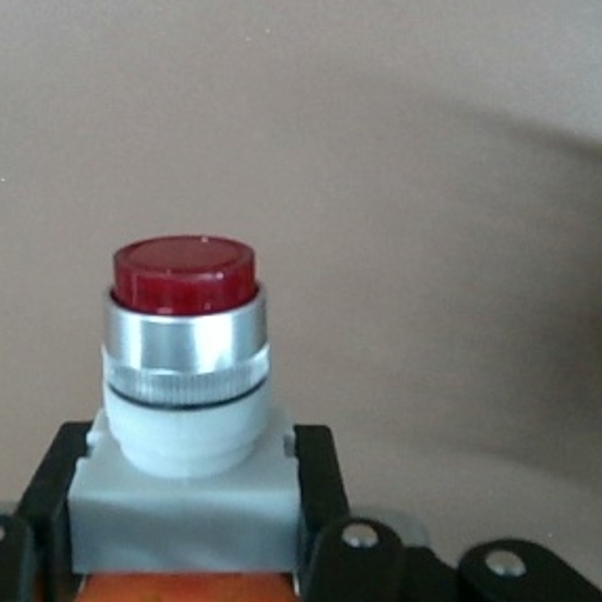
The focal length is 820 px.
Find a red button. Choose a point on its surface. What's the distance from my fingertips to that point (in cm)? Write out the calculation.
Where the fingertips would meet: at (193, 498), depth ≈ 16.4 cm
Red button: at (188, 276), depth ≈ 12.7 cm
Ahead = object depth - fingertip depth = 12.7 - 16.4 = -3.7 cm
Right of the fingertips ≈ 0.2 cm
Down from the fingertips ≈ -4.9 cm
Total distance = √(ahead² + right² + down²) = √((-3.7)² + 0.2² + (-4.9)²) = 6.1 cm
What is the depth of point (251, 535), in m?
0.129
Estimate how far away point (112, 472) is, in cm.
13.4
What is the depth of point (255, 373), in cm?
13.5
